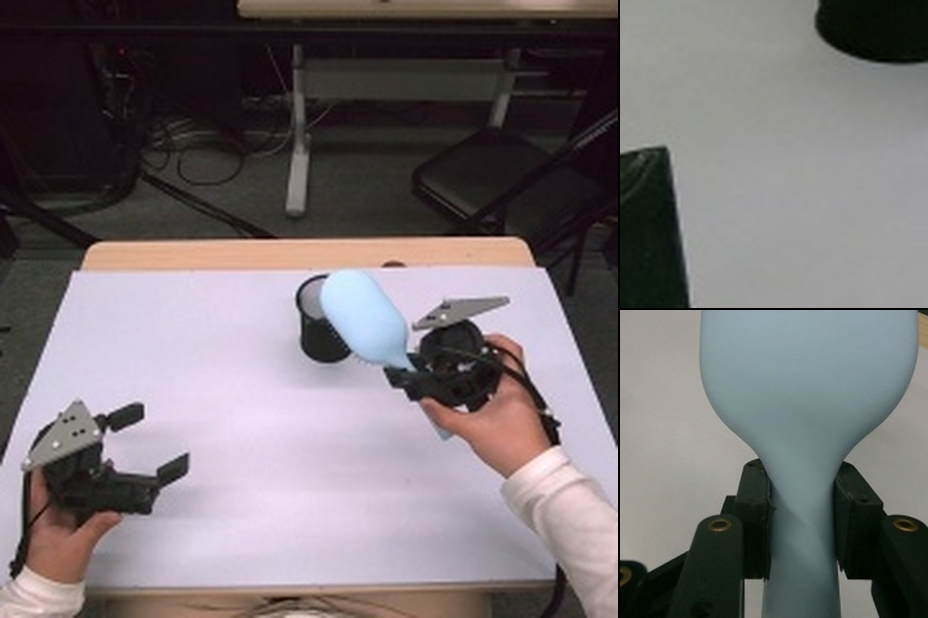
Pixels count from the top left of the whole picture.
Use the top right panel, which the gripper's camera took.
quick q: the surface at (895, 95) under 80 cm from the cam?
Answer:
yes
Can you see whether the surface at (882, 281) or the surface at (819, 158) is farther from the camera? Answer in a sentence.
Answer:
Of the pair the surface at (882, 281) and the surface at (819, 158), the one farther out is the surface at (819, 158).
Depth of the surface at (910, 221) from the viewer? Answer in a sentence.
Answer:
The camera's distance to the surface at (910, 221) comes out to 25.8 cm.
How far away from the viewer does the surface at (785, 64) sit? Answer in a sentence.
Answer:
Along the camera's viewing axis, the surface at (785, 64) is 35.4 cm out.
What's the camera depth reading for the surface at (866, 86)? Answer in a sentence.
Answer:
Seen from the camera, the surface at (866, 86) lies at a depth of 33.7 cm.
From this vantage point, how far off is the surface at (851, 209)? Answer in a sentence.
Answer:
The surface at (851, 209) appears at a camera distance of 26.6 cm.
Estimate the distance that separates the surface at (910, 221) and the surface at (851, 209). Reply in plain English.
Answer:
Straight-line distance, the surface at (910, 221) to the surface at (851, 209): 2.4 cm.
